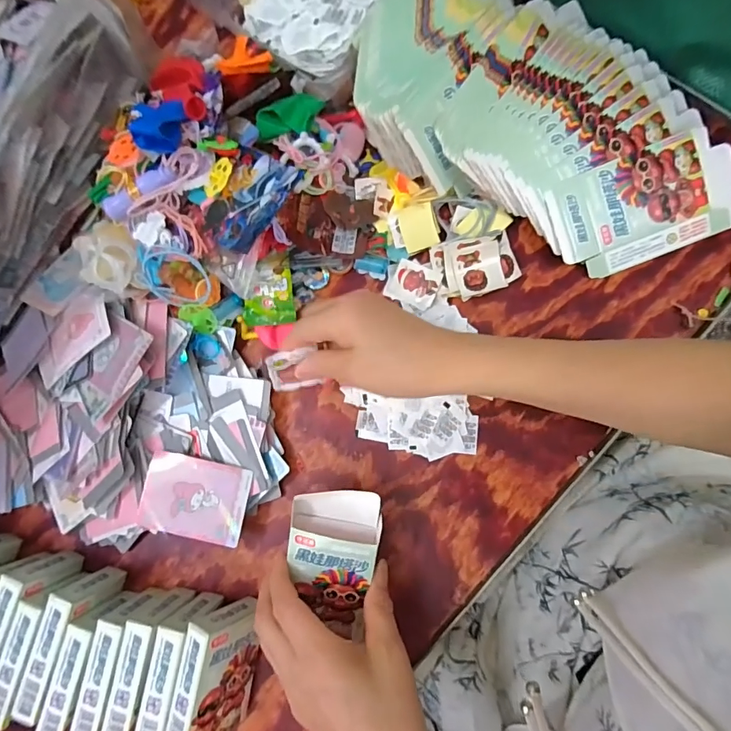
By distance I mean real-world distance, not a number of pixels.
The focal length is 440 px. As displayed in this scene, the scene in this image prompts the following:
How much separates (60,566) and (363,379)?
326 mm

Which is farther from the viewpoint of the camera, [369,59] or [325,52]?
[325,52]

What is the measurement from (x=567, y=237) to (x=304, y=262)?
0.218 m

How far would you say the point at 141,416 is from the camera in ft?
1.282

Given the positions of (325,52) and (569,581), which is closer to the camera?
(569,581)

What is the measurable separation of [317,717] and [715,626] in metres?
0.224

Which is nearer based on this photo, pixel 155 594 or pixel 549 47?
pixel 549 47

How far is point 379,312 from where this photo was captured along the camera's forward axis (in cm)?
28.6

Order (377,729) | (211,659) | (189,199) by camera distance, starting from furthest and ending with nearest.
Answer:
(189,199), (211,659), (377,729)

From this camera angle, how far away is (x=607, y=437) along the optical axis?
347mm

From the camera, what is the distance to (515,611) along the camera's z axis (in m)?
0.374

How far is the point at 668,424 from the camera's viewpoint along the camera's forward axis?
27.9 cm

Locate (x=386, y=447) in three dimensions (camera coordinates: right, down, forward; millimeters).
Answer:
(18, 69, 374)

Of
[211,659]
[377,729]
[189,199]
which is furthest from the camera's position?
[189,199]

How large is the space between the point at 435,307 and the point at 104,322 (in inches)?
11.02

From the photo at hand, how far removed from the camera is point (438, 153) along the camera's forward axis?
13.51 inches

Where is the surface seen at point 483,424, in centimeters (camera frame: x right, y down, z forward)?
(9.8, 4.9, 36.7)

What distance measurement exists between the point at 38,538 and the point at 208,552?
0.172 meters

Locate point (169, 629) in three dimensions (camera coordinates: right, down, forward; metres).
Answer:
(-0.142, 0.192, 0.321)

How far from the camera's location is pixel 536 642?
338mm

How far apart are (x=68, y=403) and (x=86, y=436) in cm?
4.2

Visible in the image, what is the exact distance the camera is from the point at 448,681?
1.324 ft

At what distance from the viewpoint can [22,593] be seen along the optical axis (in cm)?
34.3
